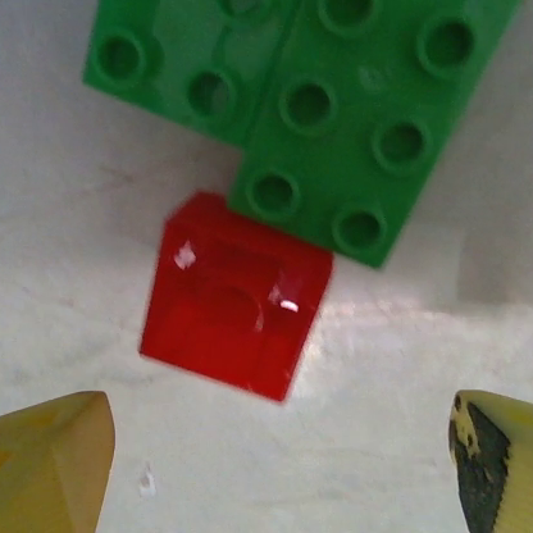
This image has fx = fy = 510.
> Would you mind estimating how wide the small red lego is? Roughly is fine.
A grasp on the small red lego requires a jaw opening of about 3 cm.
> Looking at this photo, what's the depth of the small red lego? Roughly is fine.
The estimated depth of the small red lego from the camera is 10 cm.
